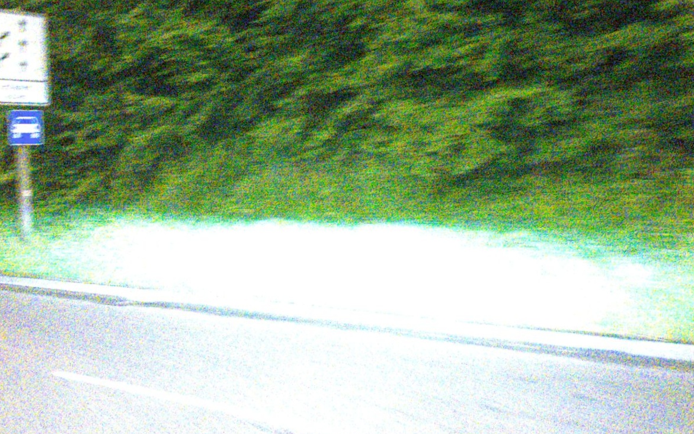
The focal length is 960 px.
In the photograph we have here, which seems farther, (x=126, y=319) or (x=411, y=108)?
(x=411, y=108)

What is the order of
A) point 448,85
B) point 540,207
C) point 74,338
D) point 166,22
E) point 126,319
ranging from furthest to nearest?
point 166,22 → point 448,85 → point 540,207 → point 126,319 → point 74,338

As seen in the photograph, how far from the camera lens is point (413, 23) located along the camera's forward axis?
42.9ft

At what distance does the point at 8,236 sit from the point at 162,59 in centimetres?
431

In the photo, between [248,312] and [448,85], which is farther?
[448,85]

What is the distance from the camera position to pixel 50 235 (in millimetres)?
15399

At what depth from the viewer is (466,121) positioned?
12674 millimetres

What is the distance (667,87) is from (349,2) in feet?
15.8

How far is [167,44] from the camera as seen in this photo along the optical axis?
52.6 ft

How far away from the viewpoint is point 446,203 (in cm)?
1339

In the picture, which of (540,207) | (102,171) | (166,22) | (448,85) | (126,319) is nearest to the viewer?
(126,319)

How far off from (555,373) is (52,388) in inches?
155

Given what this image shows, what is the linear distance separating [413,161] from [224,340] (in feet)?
19.6

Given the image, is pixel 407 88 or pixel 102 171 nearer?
pixel 407 88

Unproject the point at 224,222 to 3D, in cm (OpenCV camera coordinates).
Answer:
(-203, 9, 1585)

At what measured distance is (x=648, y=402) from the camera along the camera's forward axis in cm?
679

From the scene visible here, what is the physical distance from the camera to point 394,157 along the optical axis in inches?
494

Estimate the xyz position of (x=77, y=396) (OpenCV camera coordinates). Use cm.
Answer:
(-198, 126, 704)

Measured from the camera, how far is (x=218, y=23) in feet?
51.1

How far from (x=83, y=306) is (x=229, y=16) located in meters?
6.74

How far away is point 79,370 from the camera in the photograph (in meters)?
8.13

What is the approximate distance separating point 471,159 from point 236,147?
541 centimetres

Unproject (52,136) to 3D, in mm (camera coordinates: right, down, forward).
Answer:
(-6131, -1601, 19668)
